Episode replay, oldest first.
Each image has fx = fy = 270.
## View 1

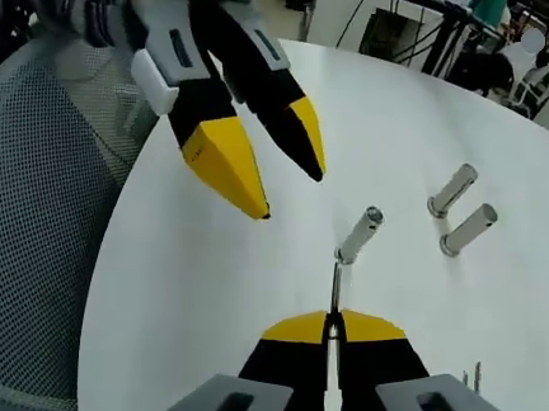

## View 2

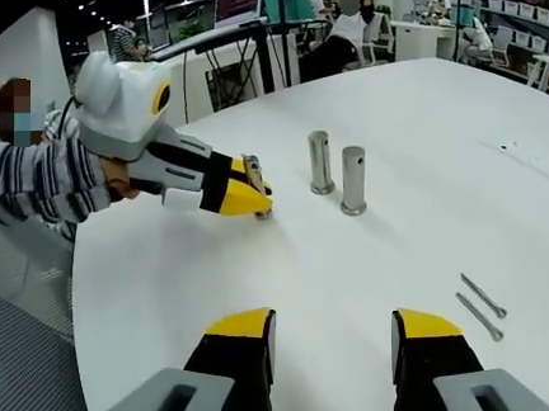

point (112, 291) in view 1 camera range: 177 millimeters
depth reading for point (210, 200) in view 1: 232 millimeters
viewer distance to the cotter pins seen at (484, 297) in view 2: 150 millimeters
